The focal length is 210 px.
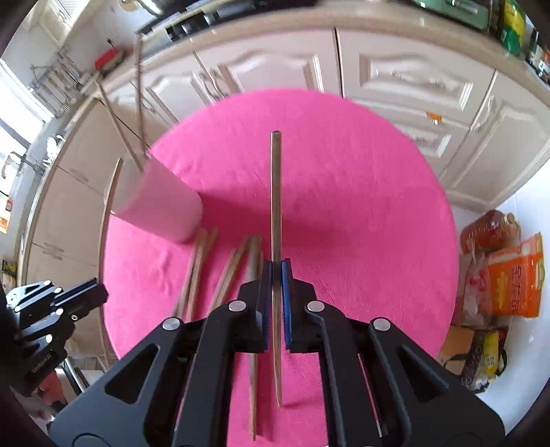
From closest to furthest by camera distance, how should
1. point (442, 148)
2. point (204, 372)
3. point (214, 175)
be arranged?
point (204, 372)
point (214, 175)
point (442, 148)

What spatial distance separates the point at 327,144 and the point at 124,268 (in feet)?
1.200

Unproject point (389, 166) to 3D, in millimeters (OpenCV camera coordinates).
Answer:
(135, -54, 225)

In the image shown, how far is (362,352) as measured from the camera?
65 mm

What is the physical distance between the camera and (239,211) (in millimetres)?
256

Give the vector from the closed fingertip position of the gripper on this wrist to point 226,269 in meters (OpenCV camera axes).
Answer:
(-0.058, 0.028, 0.098)

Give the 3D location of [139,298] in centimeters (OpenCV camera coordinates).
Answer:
(-20.3, 13.0, 24.6)

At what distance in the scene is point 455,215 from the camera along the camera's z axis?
29.21 inches

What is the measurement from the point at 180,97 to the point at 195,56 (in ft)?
0.799

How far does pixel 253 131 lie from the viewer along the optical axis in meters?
0.303

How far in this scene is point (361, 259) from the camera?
198mm

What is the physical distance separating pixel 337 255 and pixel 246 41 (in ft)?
1.754

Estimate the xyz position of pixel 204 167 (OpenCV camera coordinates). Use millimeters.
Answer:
(-109, -67, 301)

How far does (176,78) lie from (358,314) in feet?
2.691

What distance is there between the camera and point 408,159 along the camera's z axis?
0.222 metres

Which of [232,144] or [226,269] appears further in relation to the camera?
[232,144]

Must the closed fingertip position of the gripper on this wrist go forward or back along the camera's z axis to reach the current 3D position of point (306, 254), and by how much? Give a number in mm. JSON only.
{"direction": "forward", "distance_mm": 86}

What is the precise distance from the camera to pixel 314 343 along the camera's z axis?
0.219 ft

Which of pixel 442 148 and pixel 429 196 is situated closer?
pixel 429 196

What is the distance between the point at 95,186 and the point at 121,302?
3.383 ft

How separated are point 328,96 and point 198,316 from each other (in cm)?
36.3

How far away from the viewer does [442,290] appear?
0.158 m

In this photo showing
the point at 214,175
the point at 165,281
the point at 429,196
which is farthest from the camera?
the point at 214,175

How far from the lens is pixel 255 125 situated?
306 mm

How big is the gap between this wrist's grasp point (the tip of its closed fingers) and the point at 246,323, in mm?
57

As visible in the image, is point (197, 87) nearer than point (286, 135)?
No

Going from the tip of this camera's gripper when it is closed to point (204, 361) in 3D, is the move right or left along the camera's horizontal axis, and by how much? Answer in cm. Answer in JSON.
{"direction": "left", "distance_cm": 2.3}
